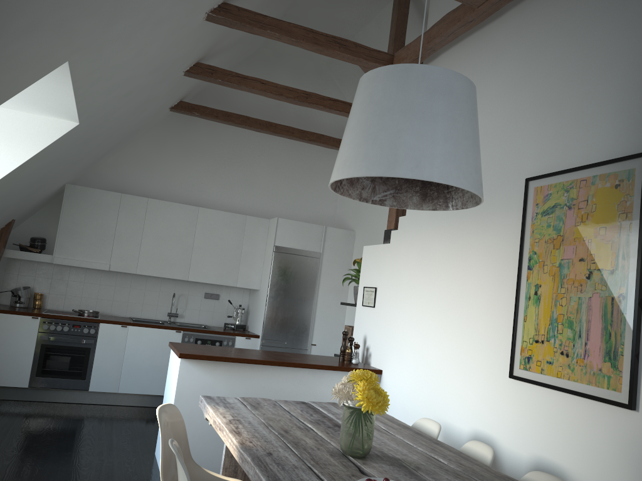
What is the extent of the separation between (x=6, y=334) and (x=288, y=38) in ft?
13.6

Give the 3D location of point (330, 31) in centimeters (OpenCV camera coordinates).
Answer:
(12, -262, 696)

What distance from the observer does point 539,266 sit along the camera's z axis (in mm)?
3117

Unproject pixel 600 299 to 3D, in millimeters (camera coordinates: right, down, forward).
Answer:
(1358, 288, 2703)

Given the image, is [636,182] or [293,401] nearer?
[636,182]

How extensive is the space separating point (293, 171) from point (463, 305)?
4.42 meters

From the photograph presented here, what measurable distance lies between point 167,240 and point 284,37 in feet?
10.1

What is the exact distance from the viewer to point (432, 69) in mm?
2313

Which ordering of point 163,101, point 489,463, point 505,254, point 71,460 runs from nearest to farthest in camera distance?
1. point 489,463
2. point 505,254
3. point 71,460
4. point 163,101

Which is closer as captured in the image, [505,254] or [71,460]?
[505,254]

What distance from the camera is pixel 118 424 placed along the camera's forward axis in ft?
17.6

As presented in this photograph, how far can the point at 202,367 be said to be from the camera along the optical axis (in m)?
4.18

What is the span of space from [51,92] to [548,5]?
3273mm

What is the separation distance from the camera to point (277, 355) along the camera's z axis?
4752 millimetres

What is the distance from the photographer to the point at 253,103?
7577 mm

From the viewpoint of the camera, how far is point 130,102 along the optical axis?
5.08 meters

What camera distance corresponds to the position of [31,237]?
652 cm

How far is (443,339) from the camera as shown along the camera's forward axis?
12.8ft

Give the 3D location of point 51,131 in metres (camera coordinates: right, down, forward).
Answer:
(-2.13, -0.86, 4.40)

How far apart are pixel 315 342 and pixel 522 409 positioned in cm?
401

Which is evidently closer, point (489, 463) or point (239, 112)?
point (489, 463)

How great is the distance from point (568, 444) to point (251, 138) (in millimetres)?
5764

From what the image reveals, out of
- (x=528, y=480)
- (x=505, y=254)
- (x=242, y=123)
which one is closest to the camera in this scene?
(x=528, y=480)
